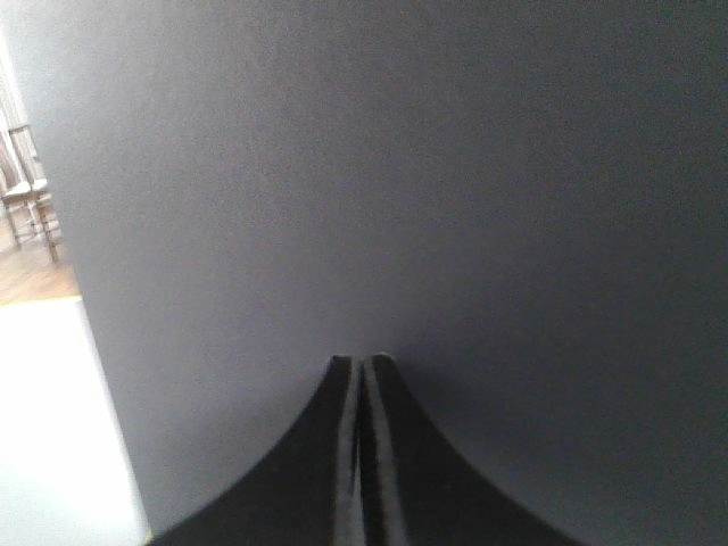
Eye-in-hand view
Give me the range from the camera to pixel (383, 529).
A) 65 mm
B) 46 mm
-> A) 65 mm
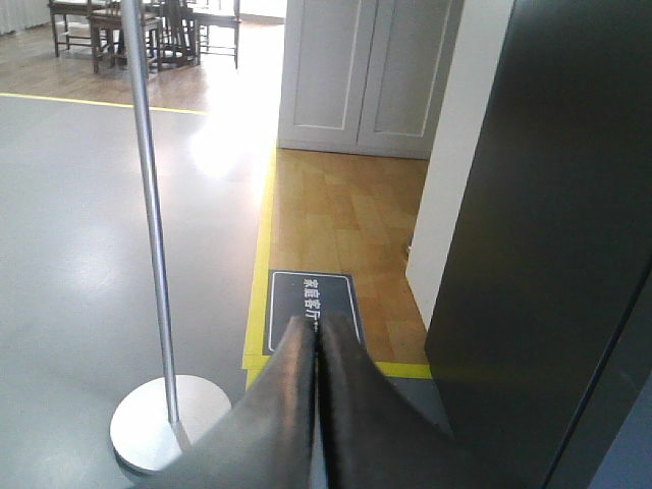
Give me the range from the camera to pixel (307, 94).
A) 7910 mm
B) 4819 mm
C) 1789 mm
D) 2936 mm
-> D) 2936 mm
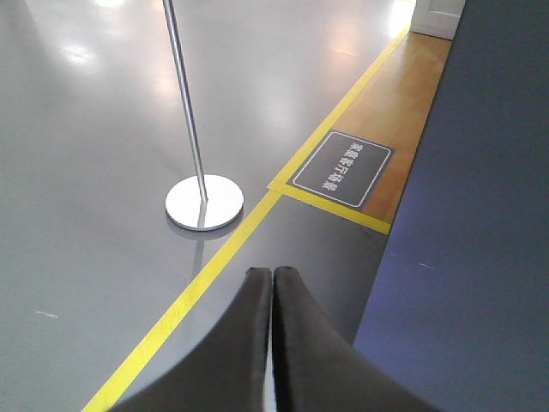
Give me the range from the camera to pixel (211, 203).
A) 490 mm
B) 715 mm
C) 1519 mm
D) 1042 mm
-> C) 1519 mm
